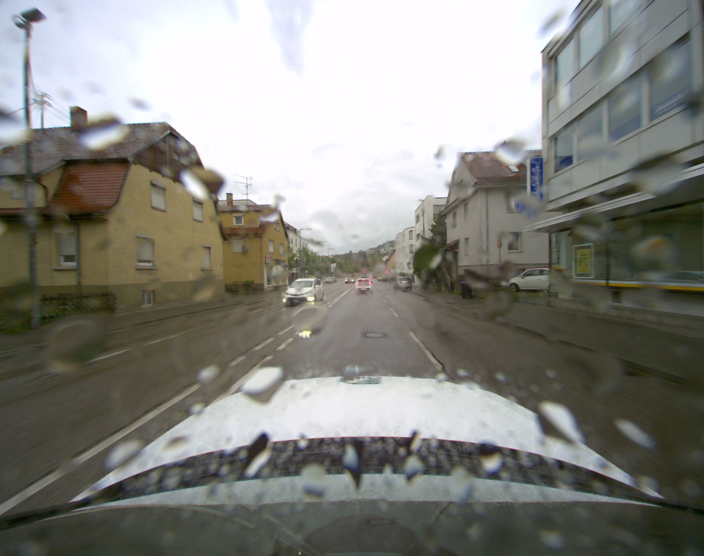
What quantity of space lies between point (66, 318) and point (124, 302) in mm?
2609

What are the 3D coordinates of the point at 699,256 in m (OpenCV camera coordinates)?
(8.59, -0.50, 6.60)

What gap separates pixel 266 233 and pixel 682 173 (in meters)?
29.7

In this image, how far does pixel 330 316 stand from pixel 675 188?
10.2 metres

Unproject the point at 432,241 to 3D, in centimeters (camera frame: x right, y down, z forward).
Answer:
(844, -386, 2930)

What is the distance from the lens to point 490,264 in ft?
61.5

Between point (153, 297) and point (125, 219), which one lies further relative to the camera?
point (153, 297)

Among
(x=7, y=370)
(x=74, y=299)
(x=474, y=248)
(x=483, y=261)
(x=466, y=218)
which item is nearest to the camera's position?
(x=7, y=370)

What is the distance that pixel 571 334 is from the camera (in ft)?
20.5

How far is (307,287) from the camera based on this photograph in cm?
1601

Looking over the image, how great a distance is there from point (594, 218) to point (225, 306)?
58.6 ft

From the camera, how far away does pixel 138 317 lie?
11.0 metres

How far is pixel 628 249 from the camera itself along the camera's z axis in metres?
8.69

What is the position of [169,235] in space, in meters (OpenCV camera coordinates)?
(-10.78, -2.32, 15.13)

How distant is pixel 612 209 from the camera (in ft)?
25.4

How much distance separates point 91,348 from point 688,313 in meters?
14.9

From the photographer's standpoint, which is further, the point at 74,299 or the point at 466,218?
the point at 466,218

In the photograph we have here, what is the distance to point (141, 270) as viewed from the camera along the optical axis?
522 inches

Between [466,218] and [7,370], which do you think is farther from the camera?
[466,218]

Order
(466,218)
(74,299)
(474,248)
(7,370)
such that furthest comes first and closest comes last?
(466,218) → (474,248) → (74,299) → (7,370)

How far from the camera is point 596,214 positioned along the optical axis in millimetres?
8342

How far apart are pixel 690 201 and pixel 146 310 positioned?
19.9 metres

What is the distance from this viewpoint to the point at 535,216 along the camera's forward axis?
732 inches
